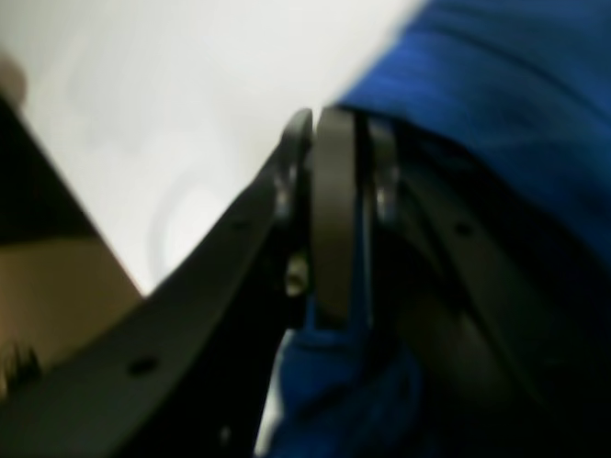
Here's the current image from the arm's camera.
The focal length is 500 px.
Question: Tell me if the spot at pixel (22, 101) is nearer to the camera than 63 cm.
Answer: yes

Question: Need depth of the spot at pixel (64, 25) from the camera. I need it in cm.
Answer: 29.0 cm

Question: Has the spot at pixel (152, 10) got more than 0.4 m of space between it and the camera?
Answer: no

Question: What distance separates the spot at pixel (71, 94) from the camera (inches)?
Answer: 11.5 in

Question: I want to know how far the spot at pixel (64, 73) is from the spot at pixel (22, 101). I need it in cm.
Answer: 5.7 cm

